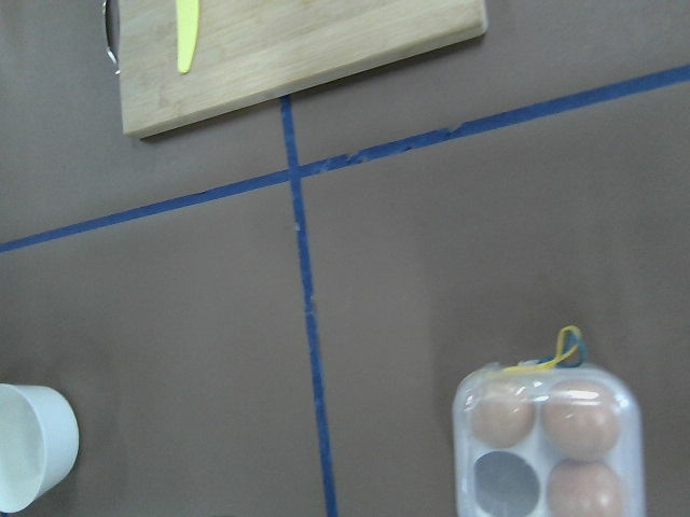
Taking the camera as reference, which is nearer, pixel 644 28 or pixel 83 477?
pixel 644 28

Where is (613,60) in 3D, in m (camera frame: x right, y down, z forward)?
(0.175, -0.129, 0.325)

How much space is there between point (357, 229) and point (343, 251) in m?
0.021

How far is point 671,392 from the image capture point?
308 millimetres

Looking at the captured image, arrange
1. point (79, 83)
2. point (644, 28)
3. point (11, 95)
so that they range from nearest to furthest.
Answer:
point (644, 28)
point (79, 83)
point (11, 95)

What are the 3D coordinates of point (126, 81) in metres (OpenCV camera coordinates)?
(-0.207, -0.166, 0.470)

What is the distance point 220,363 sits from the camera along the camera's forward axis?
441mm

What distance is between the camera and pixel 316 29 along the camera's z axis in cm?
39.1

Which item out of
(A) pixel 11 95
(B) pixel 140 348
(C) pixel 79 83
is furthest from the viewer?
(A) pixel 11 95

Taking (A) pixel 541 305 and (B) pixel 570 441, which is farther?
(A) pixel 541 305

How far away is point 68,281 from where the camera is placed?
1.700ft

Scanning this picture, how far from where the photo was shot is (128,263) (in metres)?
0.486

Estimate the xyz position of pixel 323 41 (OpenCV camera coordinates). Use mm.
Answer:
(-17, -168, 389)

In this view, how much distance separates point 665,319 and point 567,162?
0.385ft

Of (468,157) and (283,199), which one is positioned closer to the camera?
(468,157)

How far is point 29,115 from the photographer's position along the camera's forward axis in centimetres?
55.0

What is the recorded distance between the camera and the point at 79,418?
1.661 feet

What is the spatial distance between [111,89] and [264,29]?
194 millimetres

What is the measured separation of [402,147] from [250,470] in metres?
0.297

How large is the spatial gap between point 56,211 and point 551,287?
490 mm

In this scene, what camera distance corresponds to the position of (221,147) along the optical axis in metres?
0.447

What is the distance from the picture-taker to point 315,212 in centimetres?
40.9

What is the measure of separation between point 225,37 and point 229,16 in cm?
1.7
